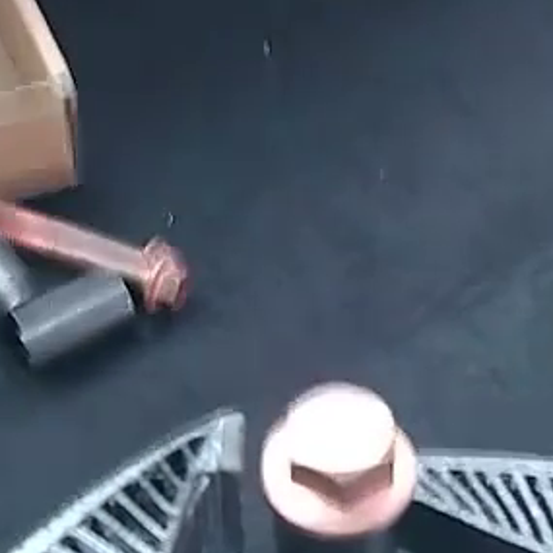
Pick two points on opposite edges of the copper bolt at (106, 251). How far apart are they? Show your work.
Real size: about 6.4 cm
Opposite edges: (3, 202), (186, 290)
Size in the image = sqrt((186 - 3)^2 + (290 - 202)^2) = 203 px
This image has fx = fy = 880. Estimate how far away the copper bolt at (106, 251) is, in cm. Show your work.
Depth = focal length * real size / size in the image = 880 * 6.4 / 203 = 27.7 cm
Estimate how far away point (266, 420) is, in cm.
26.5
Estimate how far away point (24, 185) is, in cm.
28.4
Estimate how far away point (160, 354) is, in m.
0.271
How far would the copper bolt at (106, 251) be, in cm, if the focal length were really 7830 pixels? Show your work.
Depth = focal length * real size / size in the image = 7830 * 6.4 / 203 = 246.9 cm
